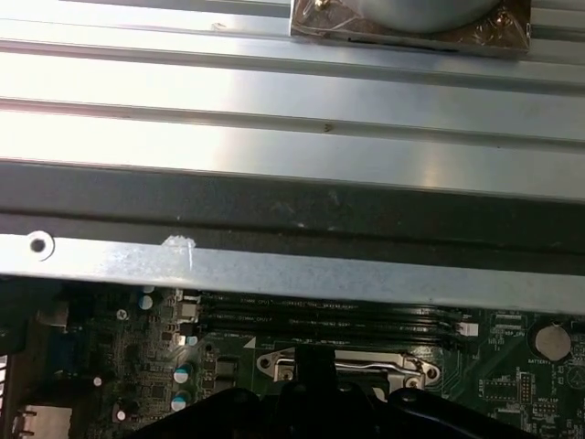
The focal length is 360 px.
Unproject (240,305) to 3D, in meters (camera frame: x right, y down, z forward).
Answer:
(-0.028, 0.046, 0.203)

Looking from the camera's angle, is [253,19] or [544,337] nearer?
[544,337]

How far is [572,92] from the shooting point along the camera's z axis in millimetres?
247

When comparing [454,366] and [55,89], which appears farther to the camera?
[55,89]

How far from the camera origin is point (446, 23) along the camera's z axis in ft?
0.758

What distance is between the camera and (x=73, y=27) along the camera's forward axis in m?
0.239

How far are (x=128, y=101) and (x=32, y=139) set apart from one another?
0.215 feet

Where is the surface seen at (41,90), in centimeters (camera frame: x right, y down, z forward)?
(-16.3, -8.7, 23.5)

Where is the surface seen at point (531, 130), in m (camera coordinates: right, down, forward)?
(0.163, -0.063, 0.242)

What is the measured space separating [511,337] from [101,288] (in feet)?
0.769

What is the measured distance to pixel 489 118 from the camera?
0.796 ft

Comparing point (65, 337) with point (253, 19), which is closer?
point (65, 337)

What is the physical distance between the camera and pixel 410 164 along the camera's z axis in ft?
0.785

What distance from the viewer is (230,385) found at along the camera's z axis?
0.195m

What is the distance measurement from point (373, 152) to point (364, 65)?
59 mm

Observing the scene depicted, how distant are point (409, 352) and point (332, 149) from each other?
13.3 cm

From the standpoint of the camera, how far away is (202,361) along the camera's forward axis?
202 mm

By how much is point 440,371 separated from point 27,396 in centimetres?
21.5

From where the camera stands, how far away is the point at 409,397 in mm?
105

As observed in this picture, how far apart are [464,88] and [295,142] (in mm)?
121

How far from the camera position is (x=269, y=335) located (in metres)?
0.203
